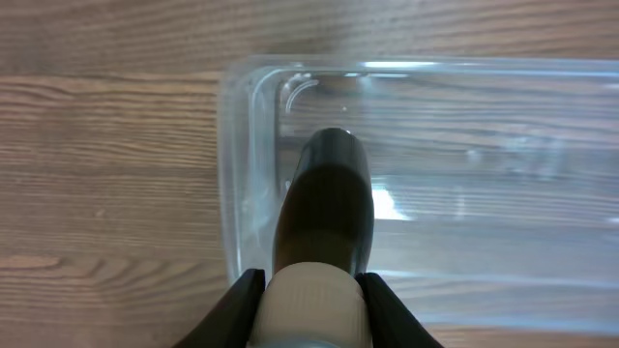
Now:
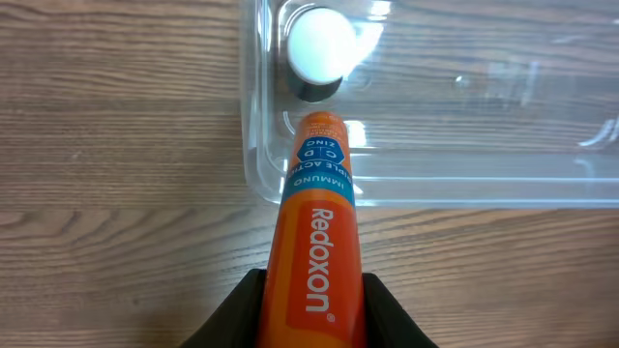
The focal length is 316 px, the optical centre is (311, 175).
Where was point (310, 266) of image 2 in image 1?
moved
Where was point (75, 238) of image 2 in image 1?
[102, 280]
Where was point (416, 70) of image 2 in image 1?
[423, 143]
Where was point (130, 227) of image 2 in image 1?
[147, 275]
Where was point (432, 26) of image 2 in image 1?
[442, 100]
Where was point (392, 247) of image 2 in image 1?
hidden
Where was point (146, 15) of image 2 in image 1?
[156, 93]
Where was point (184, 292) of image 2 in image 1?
hidden
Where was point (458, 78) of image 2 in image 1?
[470, 152]
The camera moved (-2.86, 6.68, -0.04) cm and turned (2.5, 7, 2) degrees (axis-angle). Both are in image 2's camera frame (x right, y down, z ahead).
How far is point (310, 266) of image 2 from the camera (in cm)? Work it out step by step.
In image 1: it moved, so can't triangulate
Estimated depth: about 7.9 cm
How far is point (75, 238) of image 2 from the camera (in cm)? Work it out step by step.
In image 1: (102, 280)
Lens distortion: small
With the camera's turn undone = (102, 280) rotated by (-2.5, -7, -2) degrees = (42, 315)
Disparity in y = 315 - 238 = 77 px
Pixels from centre = 315 - 175 = 140 px
Depth = (focal length * move down - pixels from centre * move ahead) / disparity = (316 * 6.68 - 140 * (-0.04)) / 77 = (2110.88 - (-5.6)) / 77 = 2116.48 / 77 = 27.5 cm
